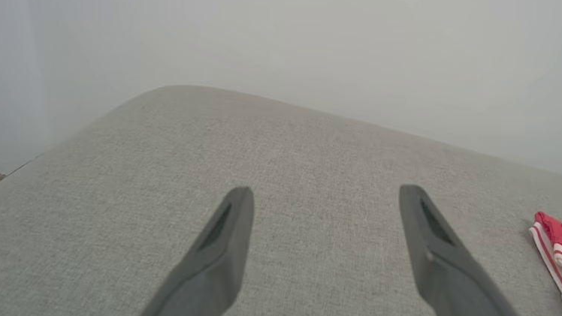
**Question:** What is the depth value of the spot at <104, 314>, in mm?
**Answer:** It's 226 mm away.

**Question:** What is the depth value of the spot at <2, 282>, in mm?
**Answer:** It's 237 mm away.

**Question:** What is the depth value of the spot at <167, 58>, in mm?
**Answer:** It's 692 mm away.

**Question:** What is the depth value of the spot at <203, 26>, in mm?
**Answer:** It's 641 mm away.

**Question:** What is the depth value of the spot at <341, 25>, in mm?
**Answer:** It's 584 mm away.

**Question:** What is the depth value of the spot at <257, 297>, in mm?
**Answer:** It's 241 mm away.

